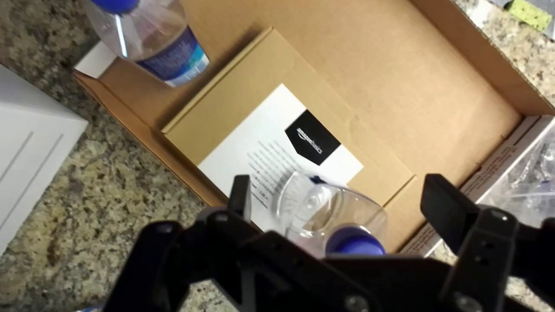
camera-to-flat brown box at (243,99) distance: 33.6 cm
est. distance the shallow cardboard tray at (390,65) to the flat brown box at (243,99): 17.6 cm
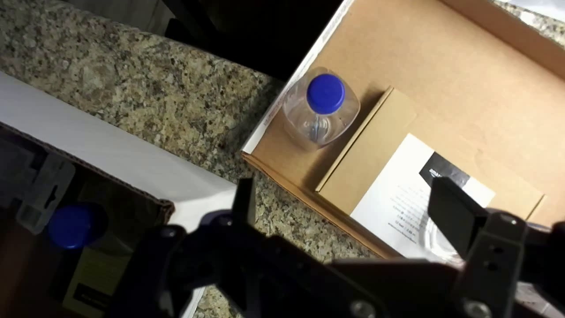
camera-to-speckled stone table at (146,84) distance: 44.5 cm
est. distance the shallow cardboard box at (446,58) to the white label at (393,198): 20.2 cm
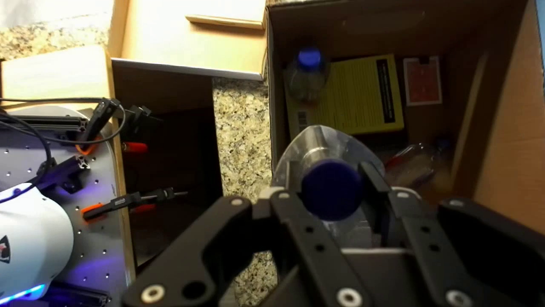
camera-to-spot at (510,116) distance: 41.1 cm
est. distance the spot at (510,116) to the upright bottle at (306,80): 27.2 cm
